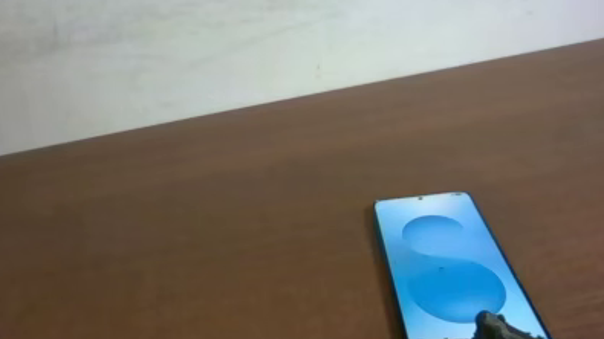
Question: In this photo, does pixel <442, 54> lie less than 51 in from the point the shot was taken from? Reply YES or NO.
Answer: YES

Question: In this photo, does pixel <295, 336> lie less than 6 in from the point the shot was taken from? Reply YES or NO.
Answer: NO

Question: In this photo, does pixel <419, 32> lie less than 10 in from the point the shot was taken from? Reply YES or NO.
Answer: NO

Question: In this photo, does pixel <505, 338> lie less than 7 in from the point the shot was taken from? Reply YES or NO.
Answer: YES

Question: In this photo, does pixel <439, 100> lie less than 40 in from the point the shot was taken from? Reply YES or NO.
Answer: YES

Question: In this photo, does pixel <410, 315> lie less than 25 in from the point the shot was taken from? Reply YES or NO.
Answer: YES

